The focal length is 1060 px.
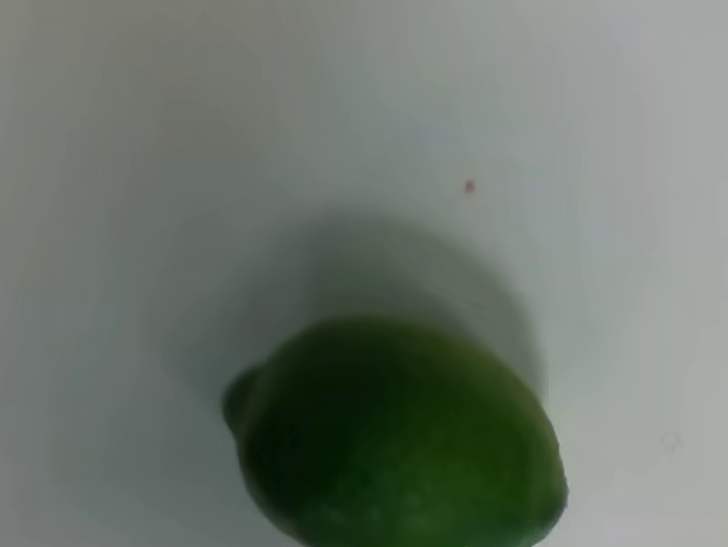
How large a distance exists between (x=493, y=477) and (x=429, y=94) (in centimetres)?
9.6

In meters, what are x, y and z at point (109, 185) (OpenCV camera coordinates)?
(-0.064, -0.022, 0.268)

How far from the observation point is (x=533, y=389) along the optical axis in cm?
27.1

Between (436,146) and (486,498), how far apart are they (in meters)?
0.09

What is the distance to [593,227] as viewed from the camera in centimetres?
26.3

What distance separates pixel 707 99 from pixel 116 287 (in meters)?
0.15

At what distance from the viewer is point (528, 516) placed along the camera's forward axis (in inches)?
8.72

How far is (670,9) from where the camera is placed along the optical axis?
249 mm

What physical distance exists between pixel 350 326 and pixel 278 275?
0.03 meters

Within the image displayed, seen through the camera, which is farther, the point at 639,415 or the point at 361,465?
the point at 639,415

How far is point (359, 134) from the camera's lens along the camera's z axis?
0.860ft

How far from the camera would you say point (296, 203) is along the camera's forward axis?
26.7 centimetres

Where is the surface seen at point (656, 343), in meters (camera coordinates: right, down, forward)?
(0.074, 0.018, 0.268)

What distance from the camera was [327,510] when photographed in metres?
0.22

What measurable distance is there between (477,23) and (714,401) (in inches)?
4.42

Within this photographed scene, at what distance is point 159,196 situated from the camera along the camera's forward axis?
0.27 meters

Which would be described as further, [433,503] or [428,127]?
[428,127]

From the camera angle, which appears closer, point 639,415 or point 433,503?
point 433,503

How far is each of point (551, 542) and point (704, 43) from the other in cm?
13.3

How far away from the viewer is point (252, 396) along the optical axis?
242 millimetres

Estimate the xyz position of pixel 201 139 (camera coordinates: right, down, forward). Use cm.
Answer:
(-4.1, -3.3, 26.4)
